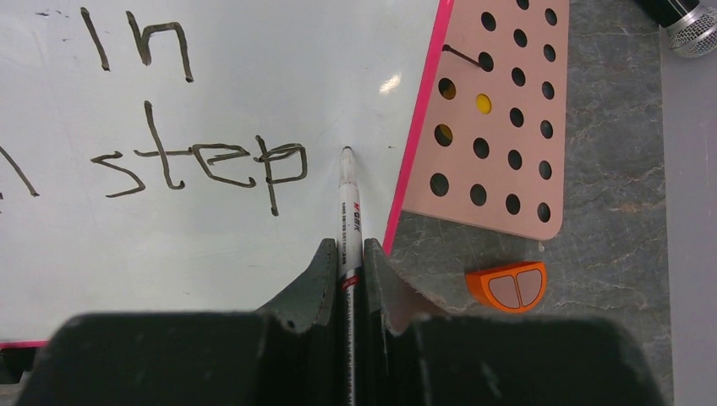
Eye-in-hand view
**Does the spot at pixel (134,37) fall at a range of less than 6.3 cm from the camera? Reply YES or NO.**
NO

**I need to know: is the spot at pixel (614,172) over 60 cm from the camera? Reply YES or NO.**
NO

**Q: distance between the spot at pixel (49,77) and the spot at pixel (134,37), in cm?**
4.2 cm

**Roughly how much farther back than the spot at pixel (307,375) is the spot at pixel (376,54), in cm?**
10.4 cm

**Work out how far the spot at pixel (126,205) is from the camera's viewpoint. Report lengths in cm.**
19.5 cm

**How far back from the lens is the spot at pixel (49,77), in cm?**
15.0 cm

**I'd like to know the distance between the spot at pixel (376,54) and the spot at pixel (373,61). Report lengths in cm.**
0.3 cm

